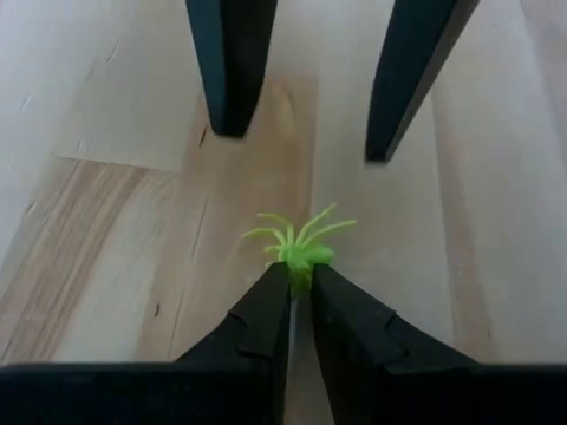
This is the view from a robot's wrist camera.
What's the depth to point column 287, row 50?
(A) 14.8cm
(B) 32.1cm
A
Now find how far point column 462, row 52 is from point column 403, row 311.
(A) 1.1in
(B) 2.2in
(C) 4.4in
C
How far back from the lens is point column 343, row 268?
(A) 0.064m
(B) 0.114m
B
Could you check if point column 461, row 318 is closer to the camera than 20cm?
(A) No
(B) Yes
B
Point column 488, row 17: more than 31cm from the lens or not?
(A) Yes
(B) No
B
